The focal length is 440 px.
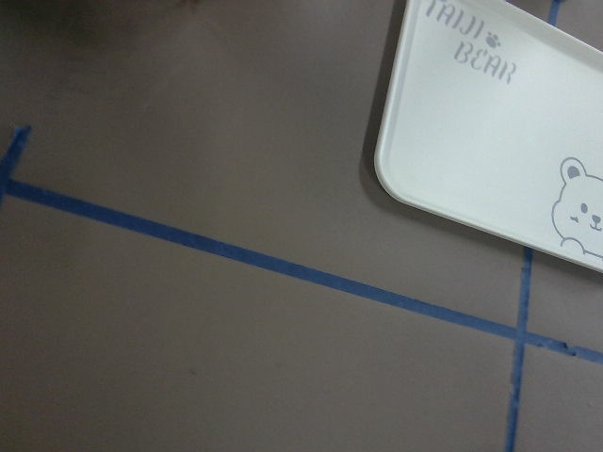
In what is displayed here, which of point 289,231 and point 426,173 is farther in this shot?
point 426,173

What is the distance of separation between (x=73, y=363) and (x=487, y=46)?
423 millimetres

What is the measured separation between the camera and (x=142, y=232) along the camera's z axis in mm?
293

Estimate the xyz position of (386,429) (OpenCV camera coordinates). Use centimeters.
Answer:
(6.2, 14.8, 32.1)

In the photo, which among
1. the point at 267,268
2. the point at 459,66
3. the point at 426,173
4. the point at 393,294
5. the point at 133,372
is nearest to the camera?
the point at 133,372

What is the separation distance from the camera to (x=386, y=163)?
35.3cm

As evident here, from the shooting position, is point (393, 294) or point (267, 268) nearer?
point (267, 268)

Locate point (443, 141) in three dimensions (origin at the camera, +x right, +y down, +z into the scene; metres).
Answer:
(0.120, -0.074, 0.373)

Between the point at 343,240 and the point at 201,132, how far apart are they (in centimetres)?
13.2

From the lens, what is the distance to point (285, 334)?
0.310m

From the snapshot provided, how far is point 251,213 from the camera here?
1.038 ft

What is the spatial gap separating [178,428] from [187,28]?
0.281 metres

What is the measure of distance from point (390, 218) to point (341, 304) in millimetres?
80

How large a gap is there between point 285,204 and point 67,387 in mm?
183

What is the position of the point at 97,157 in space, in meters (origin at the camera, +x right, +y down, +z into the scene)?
(-0.136, -0.047, 0.293)

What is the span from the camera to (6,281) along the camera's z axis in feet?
0.873

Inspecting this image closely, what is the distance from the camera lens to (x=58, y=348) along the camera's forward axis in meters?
0.268

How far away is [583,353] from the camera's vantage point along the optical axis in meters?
0.384

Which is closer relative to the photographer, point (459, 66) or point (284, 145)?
point (284, 145)

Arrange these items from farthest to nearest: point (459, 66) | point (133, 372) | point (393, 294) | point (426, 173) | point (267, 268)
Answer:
point (459, 66) → point (426, 173) → point (393, 294) → point (267, 268) → point (133, 372)

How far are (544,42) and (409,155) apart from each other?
0.202 meters

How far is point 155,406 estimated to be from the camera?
0.279m

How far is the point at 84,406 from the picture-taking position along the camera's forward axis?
26.8 cm
